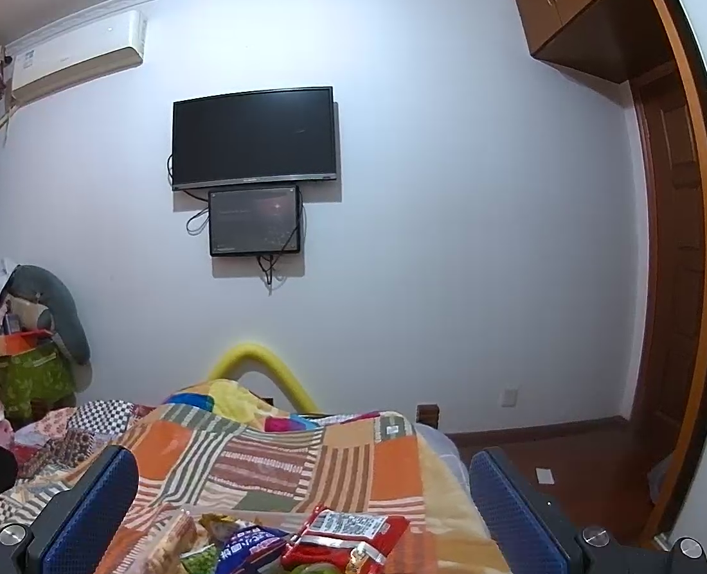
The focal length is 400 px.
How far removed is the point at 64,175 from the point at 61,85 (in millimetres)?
565

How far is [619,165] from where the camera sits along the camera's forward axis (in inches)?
70.01

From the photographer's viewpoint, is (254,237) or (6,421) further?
(254,237)

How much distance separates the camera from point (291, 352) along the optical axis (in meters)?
1.732

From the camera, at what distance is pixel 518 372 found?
1821mm

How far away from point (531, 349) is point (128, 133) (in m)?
2.217

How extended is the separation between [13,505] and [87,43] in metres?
2.042

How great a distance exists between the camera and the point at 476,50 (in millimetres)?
1688

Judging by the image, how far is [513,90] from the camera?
171.3 cm

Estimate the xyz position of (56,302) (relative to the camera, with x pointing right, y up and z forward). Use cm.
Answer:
(-138.4, -2.4, 148.9)

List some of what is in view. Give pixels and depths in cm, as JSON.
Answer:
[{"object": "smaller screen", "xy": [256, 221], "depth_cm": 160.6}, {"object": "pale wall", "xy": [442, 237], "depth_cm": 174.0}, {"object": "air conditioner", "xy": [76, 61], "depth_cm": 140.0}, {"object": "patchwork blanket", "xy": [288, 469], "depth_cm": 72.7}, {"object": "dark television", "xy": [254, 136], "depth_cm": 157.8}]

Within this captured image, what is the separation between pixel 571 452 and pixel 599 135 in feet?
5.465

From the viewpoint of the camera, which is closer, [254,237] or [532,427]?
[254,237]

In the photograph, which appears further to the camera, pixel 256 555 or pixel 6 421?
pixel 6 421

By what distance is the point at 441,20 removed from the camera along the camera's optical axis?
1.665m

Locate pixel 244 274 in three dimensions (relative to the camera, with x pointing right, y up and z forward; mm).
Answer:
(-472, 60, 1692)

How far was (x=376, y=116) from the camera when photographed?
5.514 ft

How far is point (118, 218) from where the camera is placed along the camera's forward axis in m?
1.625
